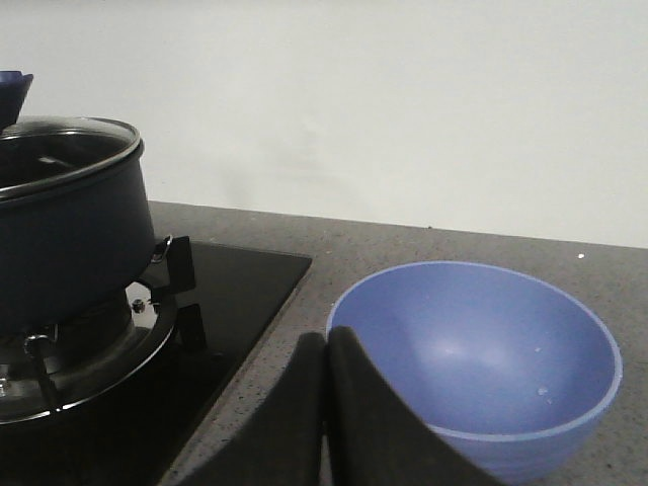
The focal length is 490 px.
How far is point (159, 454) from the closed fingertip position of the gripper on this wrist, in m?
0.213

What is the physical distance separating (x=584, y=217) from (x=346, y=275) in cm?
25.8

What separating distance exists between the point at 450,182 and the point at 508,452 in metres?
0.358

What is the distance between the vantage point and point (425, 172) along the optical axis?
0.535 meters

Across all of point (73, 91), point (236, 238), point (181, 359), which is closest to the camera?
point (181, 359)

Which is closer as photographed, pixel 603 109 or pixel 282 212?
pixel 603 109

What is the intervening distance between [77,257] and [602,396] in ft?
0.954

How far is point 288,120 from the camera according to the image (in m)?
0.548

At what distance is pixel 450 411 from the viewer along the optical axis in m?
0.306

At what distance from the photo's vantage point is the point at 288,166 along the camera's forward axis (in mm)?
572

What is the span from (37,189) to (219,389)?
0.535 ft

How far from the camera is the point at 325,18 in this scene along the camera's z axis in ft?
1.622

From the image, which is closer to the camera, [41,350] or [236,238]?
[41,350]

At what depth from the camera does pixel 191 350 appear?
1.191 feet

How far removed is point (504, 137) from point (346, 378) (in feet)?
1.516

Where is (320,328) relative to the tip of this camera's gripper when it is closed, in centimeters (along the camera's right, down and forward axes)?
(-0.7, 4.4, 27.6)

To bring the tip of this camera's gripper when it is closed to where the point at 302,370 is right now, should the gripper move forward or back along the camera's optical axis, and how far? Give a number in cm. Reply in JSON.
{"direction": "back", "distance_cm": 2.5}

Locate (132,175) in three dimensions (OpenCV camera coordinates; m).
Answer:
(-0.127, -0.037, 0.324)

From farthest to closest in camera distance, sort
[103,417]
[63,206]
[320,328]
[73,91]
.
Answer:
[73,91]
[320,328]
[103,417]
[63,206]

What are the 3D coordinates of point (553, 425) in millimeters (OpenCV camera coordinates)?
(122, 105, 272)

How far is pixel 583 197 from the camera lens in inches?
19.95

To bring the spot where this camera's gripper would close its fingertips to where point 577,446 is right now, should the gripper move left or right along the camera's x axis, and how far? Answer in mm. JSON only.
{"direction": "right", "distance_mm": 112}

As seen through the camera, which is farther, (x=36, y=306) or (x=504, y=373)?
(x=504, y=373)

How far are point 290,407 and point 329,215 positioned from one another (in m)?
0.509

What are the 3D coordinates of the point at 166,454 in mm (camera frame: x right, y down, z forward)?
(-91, 125, 282)

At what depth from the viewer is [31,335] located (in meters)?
0.295

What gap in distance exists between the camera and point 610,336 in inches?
10.10
